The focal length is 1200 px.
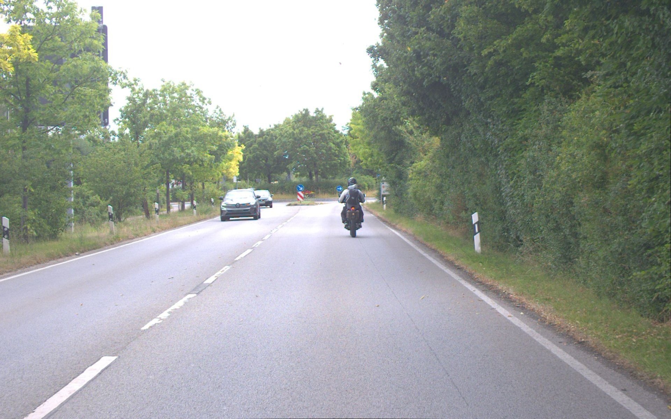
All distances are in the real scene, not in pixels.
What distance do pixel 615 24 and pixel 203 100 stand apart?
55120 mm

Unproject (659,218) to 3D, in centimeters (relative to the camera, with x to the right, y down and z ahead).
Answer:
(351, 14, 1288)

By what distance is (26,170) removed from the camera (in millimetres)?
28797

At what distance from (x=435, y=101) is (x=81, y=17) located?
9908 mm

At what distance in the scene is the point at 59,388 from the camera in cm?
889

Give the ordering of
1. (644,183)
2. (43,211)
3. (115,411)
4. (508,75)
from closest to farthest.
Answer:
(115,411)
(644,183)
(508,75)
(43,211)

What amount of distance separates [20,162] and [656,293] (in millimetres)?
19337

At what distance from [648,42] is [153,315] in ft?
20.5

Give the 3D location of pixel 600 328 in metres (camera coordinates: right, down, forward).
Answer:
(2.76, 1.27, 12.37)

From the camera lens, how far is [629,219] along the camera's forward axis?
45.4 feet

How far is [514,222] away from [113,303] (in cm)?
1236

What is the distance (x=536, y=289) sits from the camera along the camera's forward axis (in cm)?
1653

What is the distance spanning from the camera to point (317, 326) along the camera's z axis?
12.7 m

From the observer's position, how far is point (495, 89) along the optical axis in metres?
23.5

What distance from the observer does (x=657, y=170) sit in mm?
12503

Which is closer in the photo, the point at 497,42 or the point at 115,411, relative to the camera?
the point at 115,411

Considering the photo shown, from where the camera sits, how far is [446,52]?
69.2 ft

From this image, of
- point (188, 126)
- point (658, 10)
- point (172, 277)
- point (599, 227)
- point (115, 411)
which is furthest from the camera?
point (188, 126)

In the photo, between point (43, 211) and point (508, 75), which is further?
point (43, 211)

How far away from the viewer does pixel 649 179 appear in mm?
12810

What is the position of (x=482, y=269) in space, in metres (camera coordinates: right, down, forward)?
(2.66, 1.13, 21.29)

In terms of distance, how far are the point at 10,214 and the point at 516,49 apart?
14097 mm

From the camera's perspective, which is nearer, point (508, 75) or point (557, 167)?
point (557, 167)
